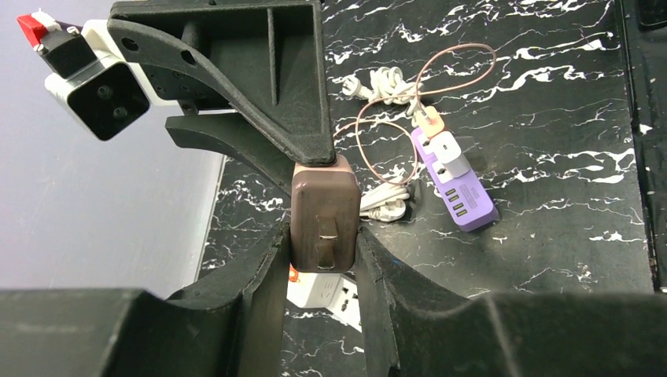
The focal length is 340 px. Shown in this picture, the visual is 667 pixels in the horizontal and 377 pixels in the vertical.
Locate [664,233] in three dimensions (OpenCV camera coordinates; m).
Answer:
(0.330, 0.041, 0.329)

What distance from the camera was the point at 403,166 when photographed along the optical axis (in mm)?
516

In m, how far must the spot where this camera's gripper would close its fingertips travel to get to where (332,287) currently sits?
0.336

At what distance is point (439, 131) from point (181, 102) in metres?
0.309

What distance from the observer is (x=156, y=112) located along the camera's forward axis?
691 millimetres

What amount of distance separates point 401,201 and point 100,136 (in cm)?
36.4

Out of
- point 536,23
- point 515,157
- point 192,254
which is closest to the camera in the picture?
point 515,157

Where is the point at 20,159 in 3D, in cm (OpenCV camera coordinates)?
(-47.1, -4.9, 51.6)

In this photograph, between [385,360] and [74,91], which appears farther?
[74,91]

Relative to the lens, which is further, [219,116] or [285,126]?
[219,116]

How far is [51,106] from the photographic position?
0.550 metres

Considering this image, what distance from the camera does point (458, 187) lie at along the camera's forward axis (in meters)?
0.425

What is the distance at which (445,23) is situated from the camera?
555mm

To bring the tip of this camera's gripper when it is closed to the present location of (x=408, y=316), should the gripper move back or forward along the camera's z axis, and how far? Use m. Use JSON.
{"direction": "back", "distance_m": 0.094}

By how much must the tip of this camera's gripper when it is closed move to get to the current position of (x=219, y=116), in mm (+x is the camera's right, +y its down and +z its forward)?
(-65, -65, 63)

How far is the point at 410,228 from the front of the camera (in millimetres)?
476

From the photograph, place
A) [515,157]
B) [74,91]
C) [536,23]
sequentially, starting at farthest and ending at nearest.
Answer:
[536,23], [515,157], [74,91]

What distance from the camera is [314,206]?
0.421 ft

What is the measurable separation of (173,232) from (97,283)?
16.2 cm

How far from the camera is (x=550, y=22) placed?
1.500 ft

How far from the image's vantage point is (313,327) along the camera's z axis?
513 millimetres

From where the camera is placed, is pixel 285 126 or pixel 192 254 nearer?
pixel 285 126

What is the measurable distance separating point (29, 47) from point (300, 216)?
65.5 centimetres

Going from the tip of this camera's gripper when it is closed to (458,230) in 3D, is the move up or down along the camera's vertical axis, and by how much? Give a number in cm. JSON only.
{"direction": "down", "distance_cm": 3.3}

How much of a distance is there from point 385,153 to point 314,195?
0.431 meters

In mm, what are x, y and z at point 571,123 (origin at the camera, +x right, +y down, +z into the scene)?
(294, -82, 404)

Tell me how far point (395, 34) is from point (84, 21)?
552 mm
